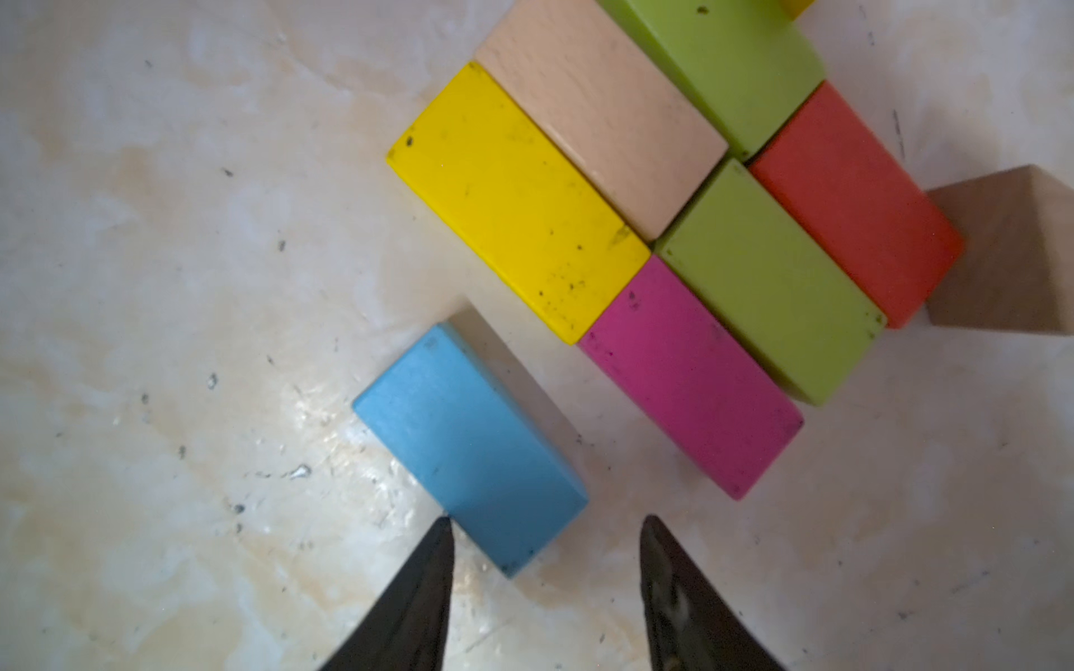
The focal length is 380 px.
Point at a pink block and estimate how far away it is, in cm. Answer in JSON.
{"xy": [658, 343], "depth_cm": 9.5}
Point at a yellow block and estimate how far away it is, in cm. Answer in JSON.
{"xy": [475, 157], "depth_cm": 8.7}
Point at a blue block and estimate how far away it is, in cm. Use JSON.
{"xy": [438, 409], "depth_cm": 9.0}
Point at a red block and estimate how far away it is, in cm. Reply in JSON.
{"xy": [825, 166], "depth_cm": 9.7}
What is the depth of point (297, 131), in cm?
9.6
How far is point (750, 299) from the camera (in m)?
0.097
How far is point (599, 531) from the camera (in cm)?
11.2
